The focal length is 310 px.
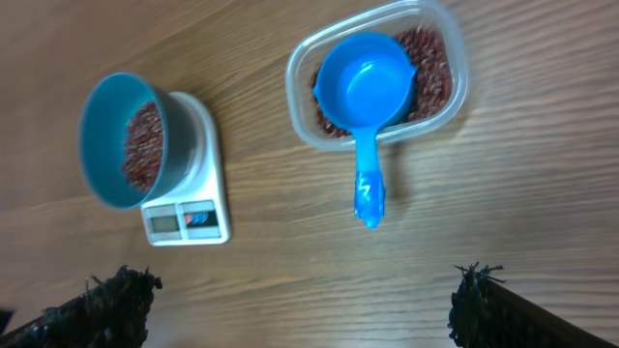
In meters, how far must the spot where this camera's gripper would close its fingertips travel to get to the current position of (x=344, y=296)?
0.30

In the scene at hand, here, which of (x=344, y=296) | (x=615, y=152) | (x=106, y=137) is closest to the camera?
(x=615, y=152)

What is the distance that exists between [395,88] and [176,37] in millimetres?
357

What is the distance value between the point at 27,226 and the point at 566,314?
0.93 metres

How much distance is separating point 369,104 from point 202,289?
0.36 metres

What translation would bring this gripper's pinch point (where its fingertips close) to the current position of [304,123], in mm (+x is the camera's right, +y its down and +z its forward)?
(-2, -84, 218)

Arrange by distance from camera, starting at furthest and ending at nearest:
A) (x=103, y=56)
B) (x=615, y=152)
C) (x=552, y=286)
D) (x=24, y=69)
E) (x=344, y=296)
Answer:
(x=24, y=69) > (x=103, y=56) > (x=344, y=296) > (x=552, y=286) > (x=615, y=152)

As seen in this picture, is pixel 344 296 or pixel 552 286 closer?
pixel 552 286

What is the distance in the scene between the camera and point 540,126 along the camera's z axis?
0.29 meters

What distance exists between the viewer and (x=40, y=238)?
65.7 cm

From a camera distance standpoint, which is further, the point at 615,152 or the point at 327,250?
the point at 327,250

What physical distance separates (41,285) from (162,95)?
1.931 ft

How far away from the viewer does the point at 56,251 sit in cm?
63.1

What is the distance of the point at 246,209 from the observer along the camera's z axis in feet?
1.41

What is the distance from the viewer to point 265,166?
414 millimetres

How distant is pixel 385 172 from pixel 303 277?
0.17 metres

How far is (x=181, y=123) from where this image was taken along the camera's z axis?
0.38 meters

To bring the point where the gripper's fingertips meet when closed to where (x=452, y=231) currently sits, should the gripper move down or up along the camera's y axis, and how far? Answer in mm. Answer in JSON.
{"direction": "down", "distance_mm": 26}

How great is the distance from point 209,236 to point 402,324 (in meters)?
0.27

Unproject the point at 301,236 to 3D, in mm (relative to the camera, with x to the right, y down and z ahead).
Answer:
(-7, 80, 394)

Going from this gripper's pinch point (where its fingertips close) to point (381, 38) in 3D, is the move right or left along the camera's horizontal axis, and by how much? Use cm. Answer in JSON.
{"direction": "right", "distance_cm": 6.6}

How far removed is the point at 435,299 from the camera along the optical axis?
328 mm

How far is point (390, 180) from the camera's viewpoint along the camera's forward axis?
1.133ft

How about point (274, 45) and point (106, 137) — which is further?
point (106, 137)

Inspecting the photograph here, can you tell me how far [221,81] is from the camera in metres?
0.44

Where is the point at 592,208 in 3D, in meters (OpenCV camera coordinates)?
(0.250, 0.031, 0.272)

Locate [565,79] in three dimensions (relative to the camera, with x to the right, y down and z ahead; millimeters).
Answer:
(232, -83, 278)
